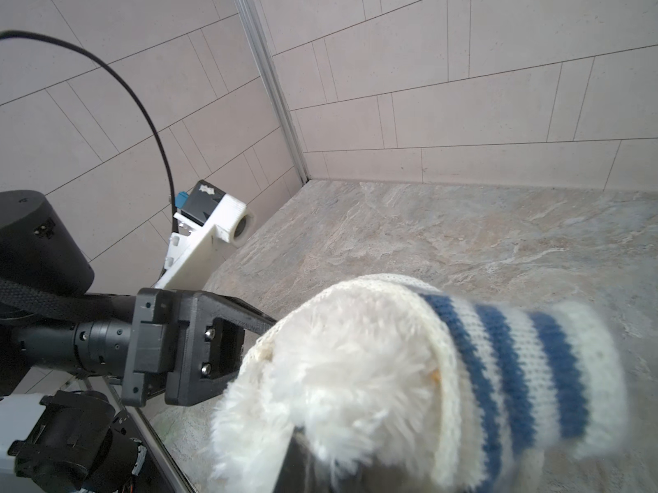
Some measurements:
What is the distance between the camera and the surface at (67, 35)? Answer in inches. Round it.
~20 in.
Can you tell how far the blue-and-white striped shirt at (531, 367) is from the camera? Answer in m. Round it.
~0.08 m.
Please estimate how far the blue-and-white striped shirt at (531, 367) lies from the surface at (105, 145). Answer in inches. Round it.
~29 in.
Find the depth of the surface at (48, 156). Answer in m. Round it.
~0.49 m.
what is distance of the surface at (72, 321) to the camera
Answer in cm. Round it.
~17 cm.
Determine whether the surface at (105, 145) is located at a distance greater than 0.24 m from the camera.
Yes.
